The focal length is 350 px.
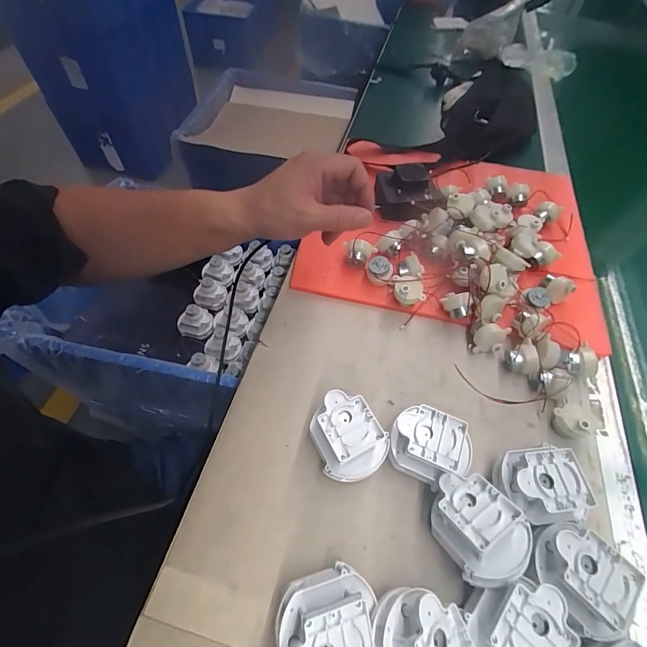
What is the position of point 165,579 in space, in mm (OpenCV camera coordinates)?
(-123, 199, 271)

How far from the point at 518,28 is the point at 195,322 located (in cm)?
101.7

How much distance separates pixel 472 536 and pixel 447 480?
43mm

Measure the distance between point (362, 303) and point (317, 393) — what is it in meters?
0.126

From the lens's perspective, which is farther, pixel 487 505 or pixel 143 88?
pixel 143 88

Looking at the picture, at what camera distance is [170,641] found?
0.821ft

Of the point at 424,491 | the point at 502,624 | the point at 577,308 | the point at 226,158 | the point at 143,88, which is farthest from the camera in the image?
the point at 143,88

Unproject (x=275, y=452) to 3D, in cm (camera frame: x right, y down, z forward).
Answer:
(-4.5, 12.1, 32.7)

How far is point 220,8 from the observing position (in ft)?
6.917

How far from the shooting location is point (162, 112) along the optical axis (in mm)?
1394

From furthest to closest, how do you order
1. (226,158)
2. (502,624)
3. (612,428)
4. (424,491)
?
(226,158)
(612,428)
(424,491)
(502,624)

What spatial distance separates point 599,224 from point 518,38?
0.660m

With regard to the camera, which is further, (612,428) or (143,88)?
(143,88)

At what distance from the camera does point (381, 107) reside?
2.708 ft

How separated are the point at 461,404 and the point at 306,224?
0.237 meters

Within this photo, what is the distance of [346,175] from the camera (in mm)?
324

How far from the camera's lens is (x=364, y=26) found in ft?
4.623

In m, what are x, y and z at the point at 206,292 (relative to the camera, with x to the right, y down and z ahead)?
(-0.246, -0.065, 0.736)

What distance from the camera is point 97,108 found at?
1.327 m

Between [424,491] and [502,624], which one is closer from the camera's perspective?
[502,624]

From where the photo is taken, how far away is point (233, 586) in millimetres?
269

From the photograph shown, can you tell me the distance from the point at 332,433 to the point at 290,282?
0.204 m

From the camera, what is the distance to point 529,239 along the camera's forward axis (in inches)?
16.96
